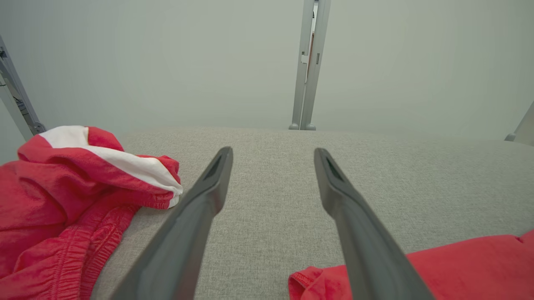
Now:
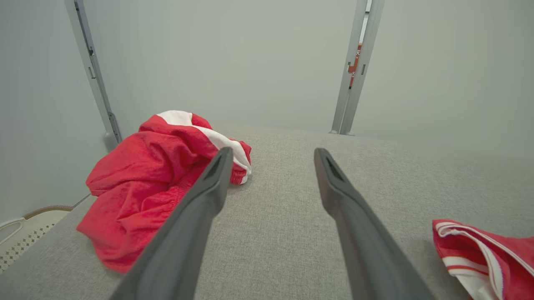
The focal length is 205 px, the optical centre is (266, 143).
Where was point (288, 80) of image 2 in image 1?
[241, 73]
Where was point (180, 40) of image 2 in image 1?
[112, 33]
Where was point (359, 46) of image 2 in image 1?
[312, 35]
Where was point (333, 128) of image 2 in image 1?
[293, 121]
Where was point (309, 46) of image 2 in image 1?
[259, 35]
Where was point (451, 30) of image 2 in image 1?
[400, 14]
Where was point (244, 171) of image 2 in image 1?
[170, 192]
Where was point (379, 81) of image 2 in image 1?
[334, 70]
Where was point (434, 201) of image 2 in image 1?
[389, 200]
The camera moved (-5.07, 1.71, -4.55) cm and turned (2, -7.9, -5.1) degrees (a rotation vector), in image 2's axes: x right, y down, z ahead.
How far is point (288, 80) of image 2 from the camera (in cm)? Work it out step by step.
Same point in image 1: (241, 73)
Lens distortion: small
Corrected for the turn = (241, 73) rotated by (-2, 7.9, 5.1) degrees = (275, 81)
Shift in x = 275 − 288 = -13 px
Pixels from centre = 275 − 266 = 9 px
Depth = (focal length × move right − pixels from centre × move ahead) ÷ shift = (205 × (-5.07) − 9 × (-4.55)) ÷ (-13) = (-1039.35 − (-40.95)) ÷ (-13) = -998.4 ÷ (-13) = 76.8 cm
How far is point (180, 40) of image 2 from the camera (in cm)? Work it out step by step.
Same point in image 1: (112, 33)
Lens distortion: too large to triangulate
Estimated depth ≈ 74.8 cm
